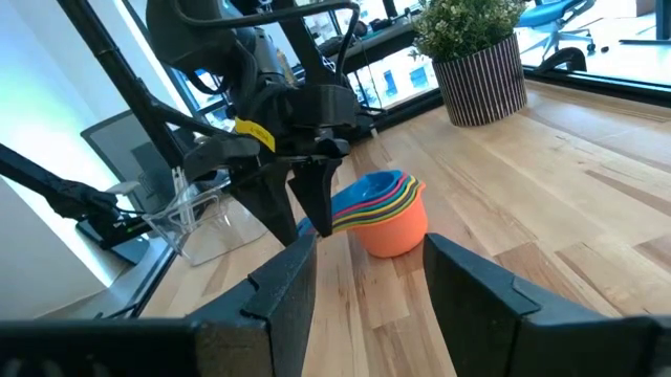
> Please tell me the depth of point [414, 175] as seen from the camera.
Roughly 508 mm from the viewpoint.
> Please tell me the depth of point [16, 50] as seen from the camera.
Roughly 2476 mm from the viewpoint.
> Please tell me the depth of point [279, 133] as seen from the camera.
Roughly 290 mm from the viewpoint.
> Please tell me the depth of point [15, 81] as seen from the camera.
Roughly 2398 mm from the viewpoint.
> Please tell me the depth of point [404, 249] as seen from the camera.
Roughly 355 mm from the viewpoint.
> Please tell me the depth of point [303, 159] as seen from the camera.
Roughly 340 mm from the viewpoint.
